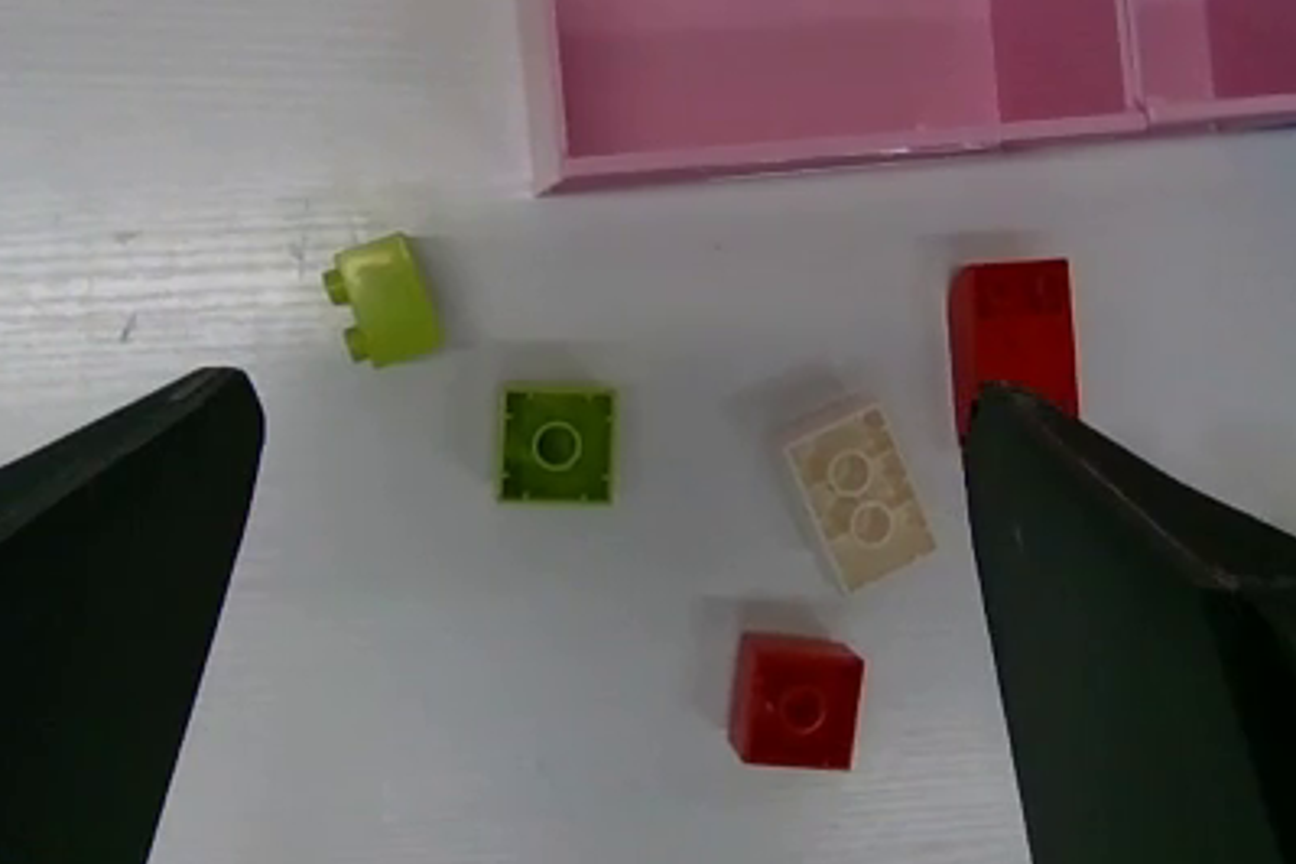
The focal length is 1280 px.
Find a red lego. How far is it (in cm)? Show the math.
Pixel: (794, 680)
Endpoints: (788, 764), (802, 638)
Apparent size = √((802 − 788)² + (764 − 638)²) = 127 px
Real size ≈ 3.6 cm
Depth = focal length × real size / apparent size = 1280 × 3.6 / 127 = 36.3 cm
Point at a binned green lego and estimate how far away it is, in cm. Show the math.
Pixel: (557, 459)
Endpoints: (498, 444), (615, 444)
Apparent size = 615 − 498 = 117 px
Real size ≈ 3.2 cm
Depth = focal length × real size / apparent size = 1280 × 3.2 / 117 = 35.0 cm
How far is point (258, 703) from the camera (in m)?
0.35
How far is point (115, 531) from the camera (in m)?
0.11
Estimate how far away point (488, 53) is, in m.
0.37
